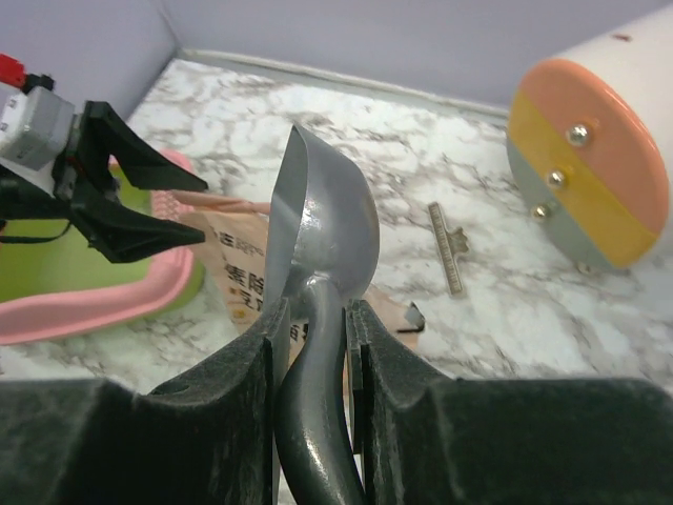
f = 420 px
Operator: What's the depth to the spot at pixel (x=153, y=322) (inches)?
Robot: 25.8
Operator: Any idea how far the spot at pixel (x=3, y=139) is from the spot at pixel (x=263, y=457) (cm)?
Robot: 28.2
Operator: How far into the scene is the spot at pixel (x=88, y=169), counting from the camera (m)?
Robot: 0.331
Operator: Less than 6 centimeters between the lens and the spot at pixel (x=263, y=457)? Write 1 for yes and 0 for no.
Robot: 0
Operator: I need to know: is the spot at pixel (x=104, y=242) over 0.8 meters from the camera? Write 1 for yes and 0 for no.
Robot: 0
